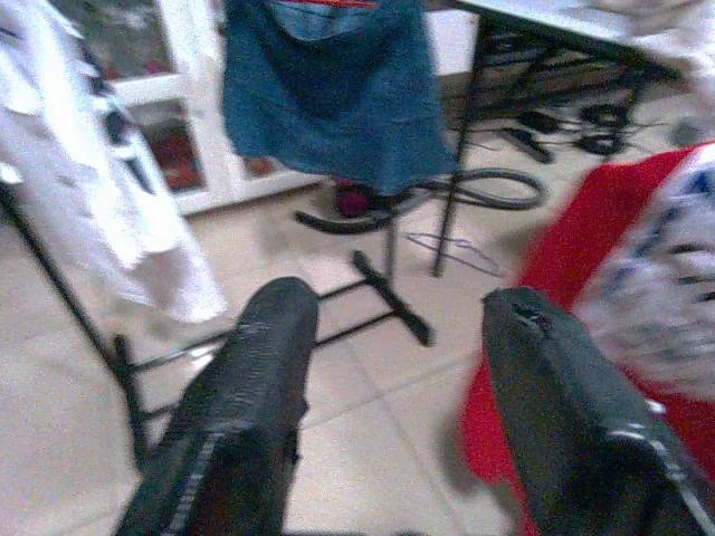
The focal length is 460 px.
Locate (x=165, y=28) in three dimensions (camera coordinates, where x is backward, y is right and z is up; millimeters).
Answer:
(-1060, -453, 565)

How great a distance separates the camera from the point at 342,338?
1012 mm

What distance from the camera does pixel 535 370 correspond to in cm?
7.3

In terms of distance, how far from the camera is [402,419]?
0.88m

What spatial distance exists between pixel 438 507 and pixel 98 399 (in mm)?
680

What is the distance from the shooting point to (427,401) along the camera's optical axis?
0.91 m

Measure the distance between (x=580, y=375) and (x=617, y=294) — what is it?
1.116ft

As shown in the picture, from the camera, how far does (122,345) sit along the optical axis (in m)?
0.97

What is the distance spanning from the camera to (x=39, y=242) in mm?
640

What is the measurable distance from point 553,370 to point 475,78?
88.0 cm

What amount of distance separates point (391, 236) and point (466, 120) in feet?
0.93

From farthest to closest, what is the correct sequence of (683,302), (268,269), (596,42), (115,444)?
(268,269) > (115,444) > (596,42) > (683,302)

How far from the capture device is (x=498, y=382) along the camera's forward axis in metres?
0.08

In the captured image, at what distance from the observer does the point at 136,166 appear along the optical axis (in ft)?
1.81

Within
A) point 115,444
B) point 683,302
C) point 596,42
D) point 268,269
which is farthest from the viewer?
point 268,269

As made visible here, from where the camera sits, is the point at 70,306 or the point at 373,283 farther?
the point at 373,283

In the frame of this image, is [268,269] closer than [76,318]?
No

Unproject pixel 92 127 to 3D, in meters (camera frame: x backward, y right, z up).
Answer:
(-0.517, -0.305, 0.161)

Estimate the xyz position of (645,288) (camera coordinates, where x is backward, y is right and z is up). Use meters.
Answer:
(-0.340, 0.218, -0.016)

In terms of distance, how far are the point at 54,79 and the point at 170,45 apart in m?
0.69

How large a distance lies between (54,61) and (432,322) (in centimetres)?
83.8

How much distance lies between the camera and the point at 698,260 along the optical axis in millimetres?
306

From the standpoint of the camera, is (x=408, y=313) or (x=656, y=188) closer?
(x=656, y=188)
